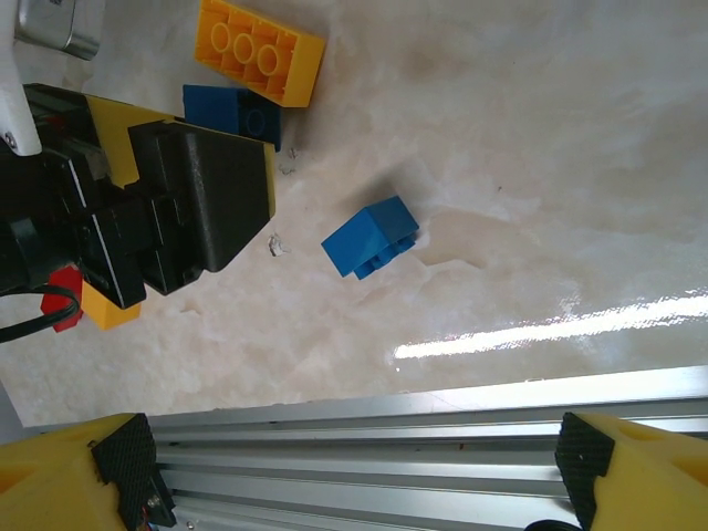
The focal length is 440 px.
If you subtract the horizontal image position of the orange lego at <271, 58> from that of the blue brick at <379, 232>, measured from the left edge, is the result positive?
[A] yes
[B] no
A

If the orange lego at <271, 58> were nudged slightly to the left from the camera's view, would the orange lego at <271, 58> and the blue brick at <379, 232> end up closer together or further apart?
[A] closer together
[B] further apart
B

